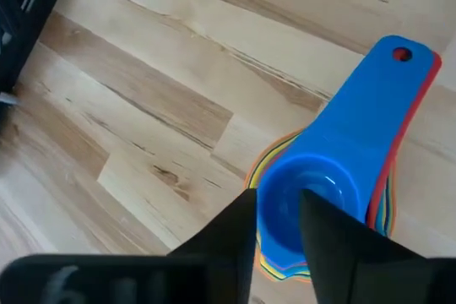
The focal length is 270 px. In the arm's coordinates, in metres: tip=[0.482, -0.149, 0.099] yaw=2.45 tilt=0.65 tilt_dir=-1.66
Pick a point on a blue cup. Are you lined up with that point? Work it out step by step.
Blue cup: at (318, 181)
Going straight down, the gripper lands at: (324, 202)
Gap right in the image ≈ 0.007 m (measured in the arm's xy plane; from this camera angle, the point appears left of the landing spot)
Gap up in the image ≈ 0.011 m
Image right, in the arm's axes = (cos(yaw), sin(yaw)) = (cos(2.45), sin(2.45)) = (-0.770, 0.638)
Image up, in the arm's axes = (-sin(yaw), cos(yaw)) = (-0.638, -0.770)
Move = gap right × image right + gap up × image up = 0.007 × (-0.770, 0.638) + 0.011 × (-0.638, -0.770) = (-0.012, -0.004) m
New position = tip + move = (0.482, -0.149) + (-0.012, -0.004) = (0.470, -0.153) m
Length of the move = √((-0.012)² + (-0.004)²) = 0.013 m
Lined up (within 0.02 m)? 0.013 < 0.02, so yes
